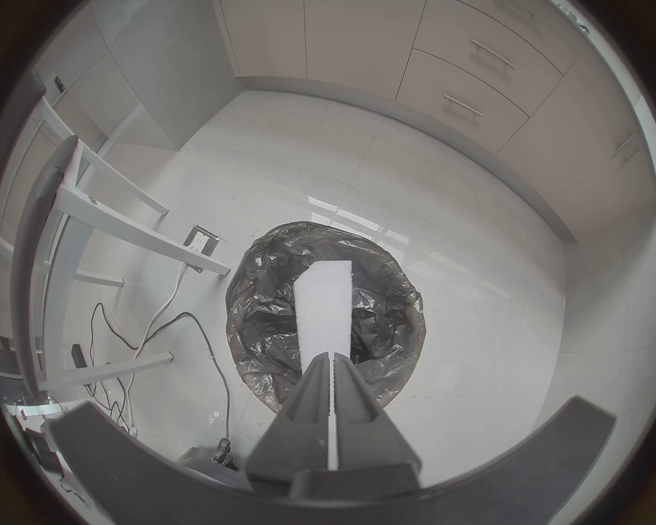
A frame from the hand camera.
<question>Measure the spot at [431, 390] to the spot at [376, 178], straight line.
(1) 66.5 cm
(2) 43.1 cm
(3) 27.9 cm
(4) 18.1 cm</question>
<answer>(1)</answer>
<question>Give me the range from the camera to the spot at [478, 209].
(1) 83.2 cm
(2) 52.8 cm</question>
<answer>(2)</answer>
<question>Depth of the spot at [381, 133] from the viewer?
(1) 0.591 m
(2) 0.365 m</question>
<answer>(1)</answer>
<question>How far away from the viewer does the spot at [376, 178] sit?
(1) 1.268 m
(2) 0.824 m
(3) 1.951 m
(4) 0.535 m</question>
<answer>(4)</answer>
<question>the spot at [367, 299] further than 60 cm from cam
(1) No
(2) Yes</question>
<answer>(1)</answer>
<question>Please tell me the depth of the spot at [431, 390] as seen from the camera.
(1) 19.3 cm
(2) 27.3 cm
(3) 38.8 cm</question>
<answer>(3)</answer>
